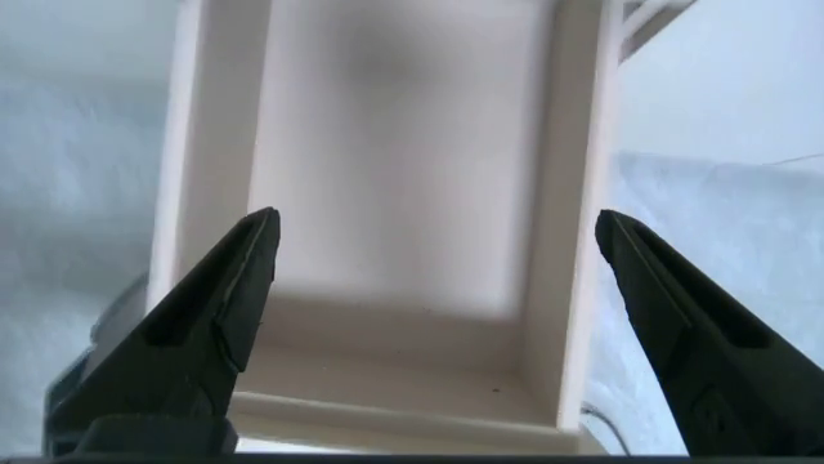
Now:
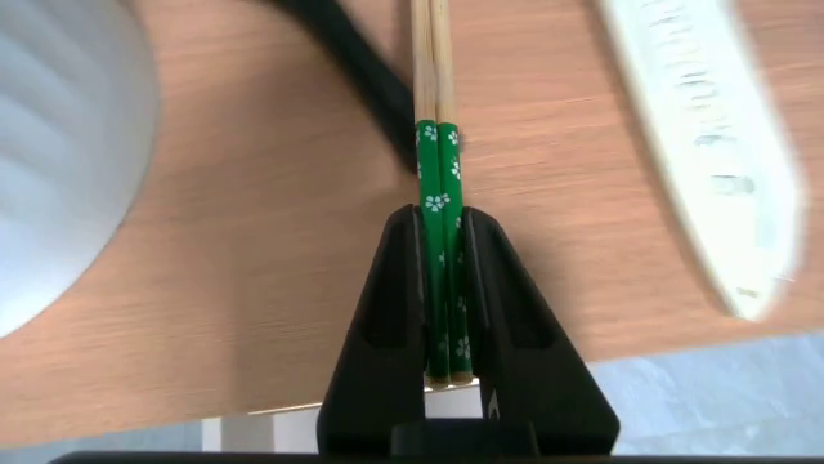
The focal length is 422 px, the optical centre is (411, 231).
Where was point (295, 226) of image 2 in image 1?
out of view
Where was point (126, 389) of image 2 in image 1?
out of view
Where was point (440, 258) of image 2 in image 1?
moved
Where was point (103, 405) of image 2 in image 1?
out of view
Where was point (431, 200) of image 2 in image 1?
moved
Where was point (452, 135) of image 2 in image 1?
out of view
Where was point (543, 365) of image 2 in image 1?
on the gripper
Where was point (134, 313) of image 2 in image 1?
out of view
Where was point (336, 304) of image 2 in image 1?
out of view
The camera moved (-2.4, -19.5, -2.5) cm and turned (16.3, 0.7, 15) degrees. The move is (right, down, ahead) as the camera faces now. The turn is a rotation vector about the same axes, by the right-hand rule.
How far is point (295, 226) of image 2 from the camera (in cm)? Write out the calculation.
Match in image 1: out of view, so can't triangulate
Estimated depth ~ 17.2 cm
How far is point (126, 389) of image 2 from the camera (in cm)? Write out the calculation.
Match in image 1: out of view, so can't triangulate
Estimated depth ~ 16.0 cm
